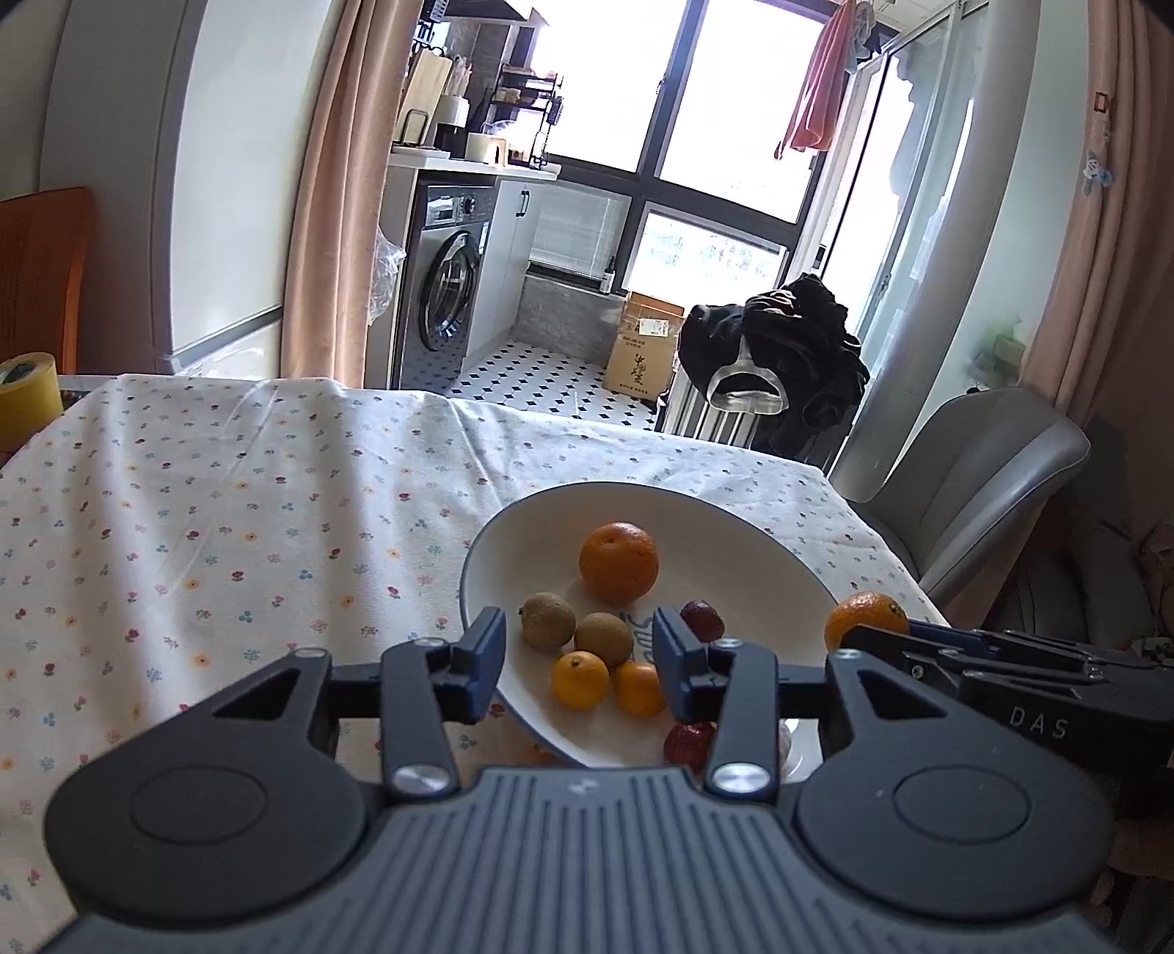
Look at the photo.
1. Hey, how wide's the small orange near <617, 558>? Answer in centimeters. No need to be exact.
4 cm.
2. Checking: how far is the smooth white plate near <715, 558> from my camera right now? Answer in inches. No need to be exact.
13 in.
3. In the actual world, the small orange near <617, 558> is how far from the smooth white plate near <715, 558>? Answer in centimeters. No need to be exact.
8 cm.
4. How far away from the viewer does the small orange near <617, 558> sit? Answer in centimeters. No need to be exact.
28 cm.
